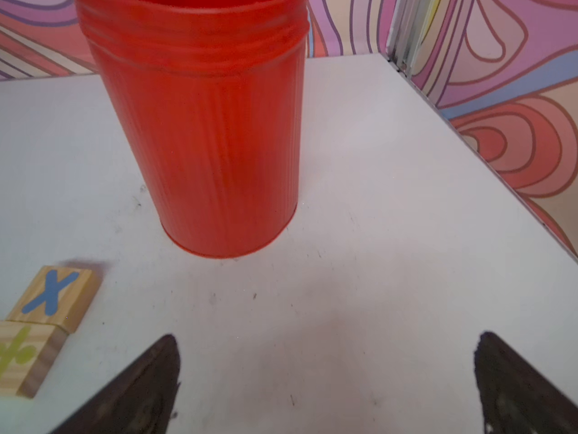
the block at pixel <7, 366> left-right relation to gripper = Left.
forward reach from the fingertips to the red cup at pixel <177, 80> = 62 mm.
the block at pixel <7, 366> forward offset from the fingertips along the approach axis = 31 mm.
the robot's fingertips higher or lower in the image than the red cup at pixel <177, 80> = Lower.
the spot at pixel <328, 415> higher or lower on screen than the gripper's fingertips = Lower.
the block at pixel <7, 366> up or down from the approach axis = Down.
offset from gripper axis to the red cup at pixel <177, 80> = 62 mm to the left; 65 mm up.
